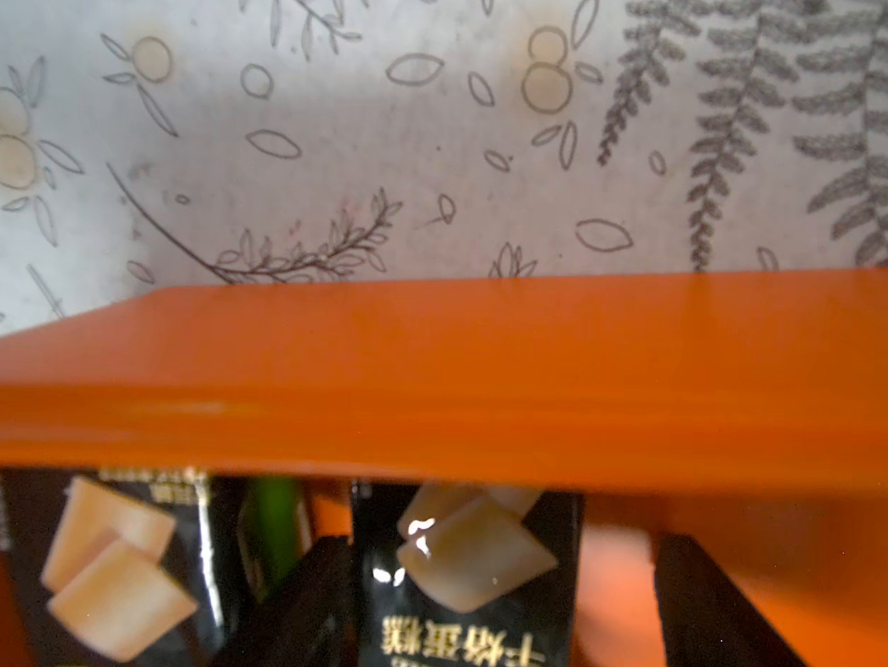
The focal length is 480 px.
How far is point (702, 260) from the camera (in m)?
0.088
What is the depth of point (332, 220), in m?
0.097
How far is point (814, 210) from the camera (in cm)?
8.4
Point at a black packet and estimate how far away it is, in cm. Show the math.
Pixel: (470, 608)
Opposite edges: (355, 599), (574, 599)
Span in the image = 574 - 355 = 219 px
Actual span ≈ 4.2 cm
Distance from the camera = focal length × actual span / span in the image = 480 × 4.2 / 219 = 9.2 cm
